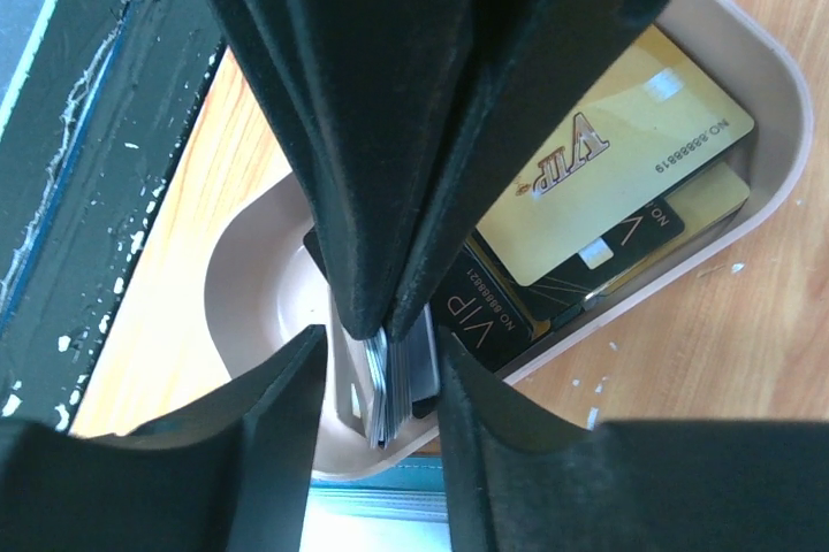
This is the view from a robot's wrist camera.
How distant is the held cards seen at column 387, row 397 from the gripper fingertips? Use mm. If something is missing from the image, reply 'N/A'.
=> The gap between the jaw tips and the held cards seen at column 387, row 397 is about 34 mm.
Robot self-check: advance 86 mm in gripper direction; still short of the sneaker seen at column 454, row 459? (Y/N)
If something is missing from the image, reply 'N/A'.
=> N/A
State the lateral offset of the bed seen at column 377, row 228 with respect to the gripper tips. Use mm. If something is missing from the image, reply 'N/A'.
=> N/A
